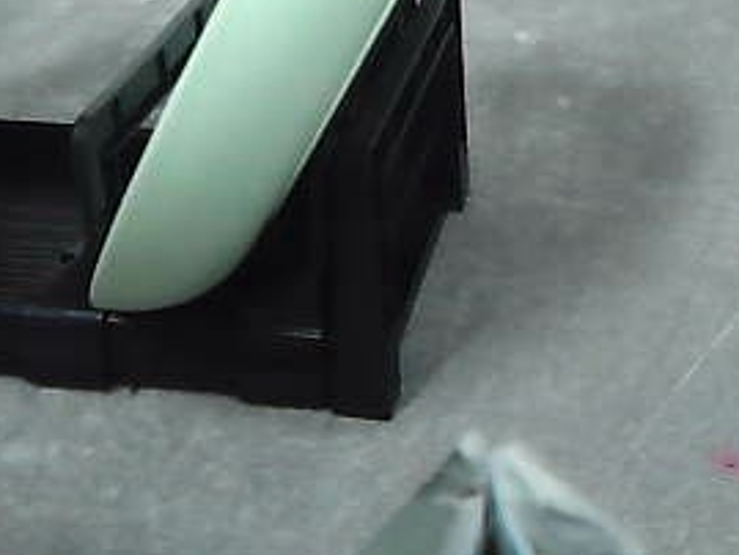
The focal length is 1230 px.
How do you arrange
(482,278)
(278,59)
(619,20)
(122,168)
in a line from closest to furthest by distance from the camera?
(278,59) → (122,168) → (482,278) → (619,20)

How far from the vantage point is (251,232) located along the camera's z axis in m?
0.280

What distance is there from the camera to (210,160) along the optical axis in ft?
0.817

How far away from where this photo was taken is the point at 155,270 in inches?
11.10

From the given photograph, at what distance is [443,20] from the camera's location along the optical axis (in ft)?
1.161

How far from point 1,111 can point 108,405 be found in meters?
0.197

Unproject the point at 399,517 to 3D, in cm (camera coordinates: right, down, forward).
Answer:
(0.3, 2.1, 11.0)

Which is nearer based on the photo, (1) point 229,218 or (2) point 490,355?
(1) point 229,218

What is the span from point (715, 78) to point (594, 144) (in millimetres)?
72

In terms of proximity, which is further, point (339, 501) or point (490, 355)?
point (490, 355)

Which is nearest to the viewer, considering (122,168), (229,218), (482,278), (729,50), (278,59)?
(278,59)

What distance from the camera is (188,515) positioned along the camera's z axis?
1.003 feet

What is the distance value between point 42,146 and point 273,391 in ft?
0.506

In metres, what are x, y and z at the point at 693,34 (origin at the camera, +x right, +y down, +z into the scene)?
(0.137, -0.103, 0.512)

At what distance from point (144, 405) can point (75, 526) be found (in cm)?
4.4

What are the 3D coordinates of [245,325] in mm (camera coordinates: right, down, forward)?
(-32, 12, 326)

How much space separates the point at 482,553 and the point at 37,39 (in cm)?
48.3

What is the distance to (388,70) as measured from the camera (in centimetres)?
31.7

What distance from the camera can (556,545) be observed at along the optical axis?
0.104m

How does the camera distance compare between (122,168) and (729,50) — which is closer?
(122,168)

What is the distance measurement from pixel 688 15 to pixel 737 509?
0.297m

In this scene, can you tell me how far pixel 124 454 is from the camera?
326 millimetres

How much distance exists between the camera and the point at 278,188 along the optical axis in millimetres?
272
